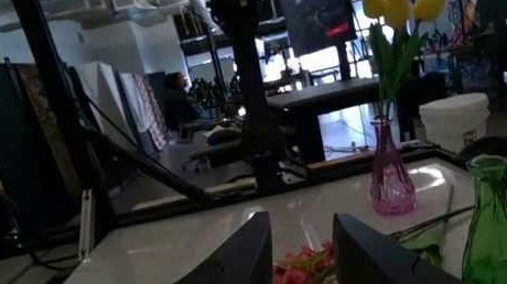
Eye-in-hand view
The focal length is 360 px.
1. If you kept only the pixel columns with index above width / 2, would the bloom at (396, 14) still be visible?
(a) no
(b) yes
b
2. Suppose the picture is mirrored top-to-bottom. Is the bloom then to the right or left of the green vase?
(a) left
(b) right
a
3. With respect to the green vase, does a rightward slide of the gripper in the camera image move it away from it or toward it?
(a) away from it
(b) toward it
b
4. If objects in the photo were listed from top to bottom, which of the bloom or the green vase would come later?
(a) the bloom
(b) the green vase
b
